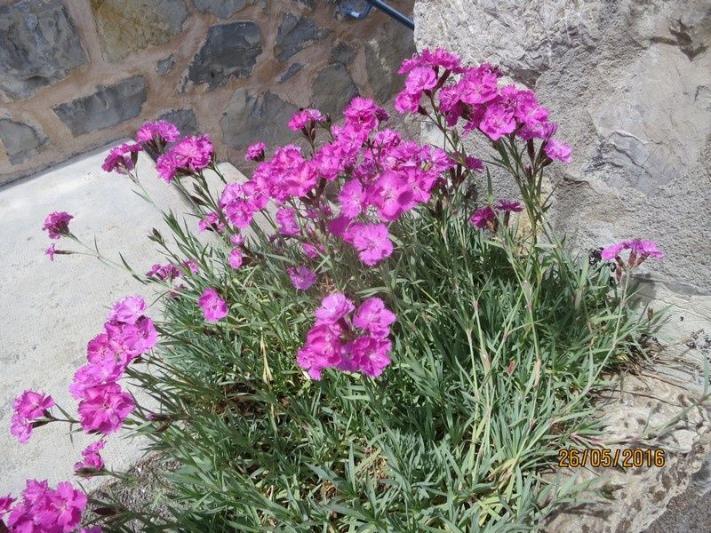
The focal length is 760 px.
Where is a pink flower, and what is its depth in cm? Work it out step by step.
Position in the image: (104, 409)
Edges: (80, 423), (130, 394)
Size in the image = √((130 - 80)² + (423 - 394)²) = 58 px
Actual size ≈ 3.6 cm
Distance = focal length × actual size / size in the image = 760 × 3.6 / 58 = 47.2 cm
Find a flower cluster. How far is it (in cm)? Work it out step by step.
Position in the image: (476, 100)
Edges: (400, 68), (569, 148)
Size in the image = √((569 - 400)² + (148 - 68)²) = 187 px
Actual size ≈ 13.6 cm
Distance = focal length × actual size / size in the image = 760 × 13.6 / 187 = 55.3 cm
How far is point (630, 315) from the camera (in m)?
0.640
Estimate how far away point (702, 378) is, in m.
0.641
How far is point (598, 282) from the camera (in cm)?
67.4
